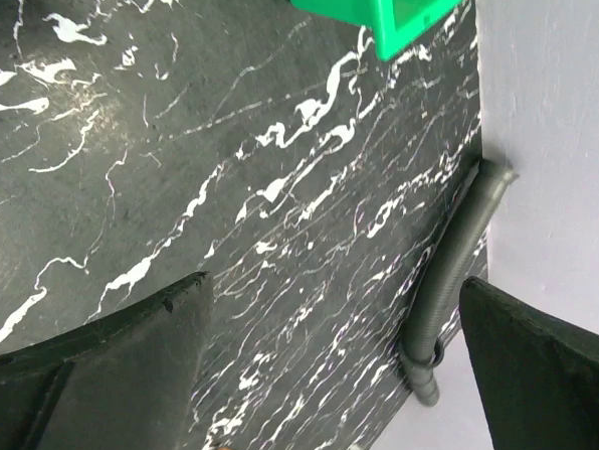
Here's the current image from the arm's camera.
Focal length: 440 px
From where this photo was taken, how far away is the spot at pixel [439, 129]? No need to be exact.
52 centimeters
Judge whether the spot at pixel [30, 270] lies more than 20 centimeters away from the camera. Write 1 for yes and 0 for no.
1
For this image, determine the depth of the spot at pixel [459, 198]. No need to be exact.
62 centimeters
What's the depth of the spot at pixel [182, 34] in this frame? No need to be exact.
27 centimeters
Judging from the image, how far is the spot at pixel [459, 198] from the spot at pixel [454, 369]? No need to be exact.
38 centimeters
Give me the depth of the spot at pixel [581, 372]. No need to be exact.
7 centimeters
